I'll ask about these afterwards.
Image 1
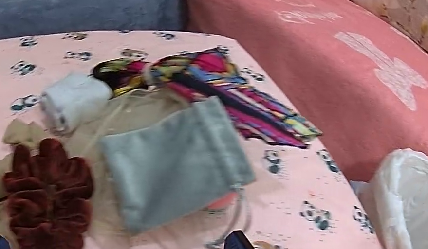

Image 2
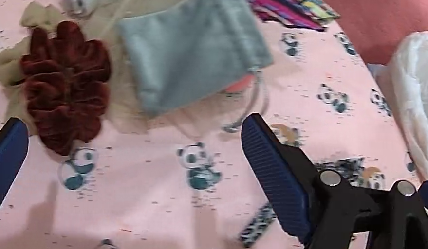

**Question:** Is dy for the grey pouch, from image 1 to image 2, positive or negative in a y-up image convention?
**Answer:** Positive

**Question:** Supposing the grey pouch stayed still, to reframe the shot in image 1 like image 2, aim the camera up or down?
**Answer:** Down

